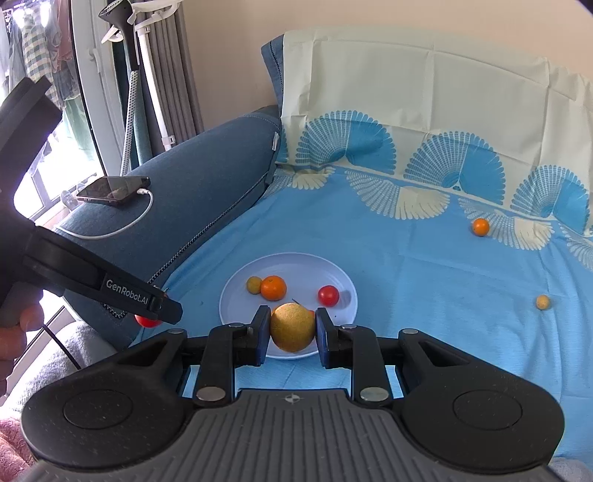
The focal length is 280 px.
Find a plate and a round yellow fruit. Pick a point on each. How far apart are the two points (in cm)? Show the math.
Plate: pixel (303, 271), depth ~ 44.7 cm
Round yellow fruit: pixel (293, 322), depth ~ 12.6 cm
Difference in the image plane ~ 1.6 cm
Depth difference = 44.7 - 12.6 = 32.1 cm
Straight-line distance = sqrt(difference in the image plane**2 + depth difference**2) = sqrt(1.6**2 + 32.1**2) = 32.1 cm
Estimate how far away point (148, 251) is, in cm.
39.8
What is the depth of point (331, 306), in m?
0.396
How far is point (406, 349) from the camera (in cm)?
8.1
